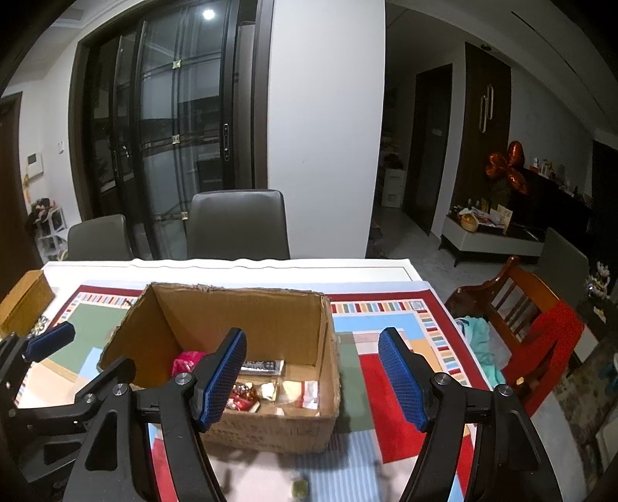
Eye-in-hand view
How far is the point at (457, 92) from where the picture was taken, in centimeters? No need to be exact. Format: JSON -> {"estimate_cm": 157}
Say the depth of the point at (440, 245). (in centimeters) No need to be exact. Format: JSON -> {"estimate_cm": 227}
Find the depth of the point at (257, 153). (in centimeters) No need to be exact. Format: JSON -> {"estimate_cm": 113}
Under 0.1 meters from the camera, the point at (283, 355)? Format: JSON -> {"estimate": false}
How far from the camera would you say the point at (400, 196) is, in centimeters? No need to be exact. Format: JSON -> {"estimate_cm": 323}
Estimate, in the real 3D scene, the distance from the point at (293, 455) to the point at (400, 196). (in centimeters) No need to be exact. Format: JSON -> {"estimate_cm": 352}
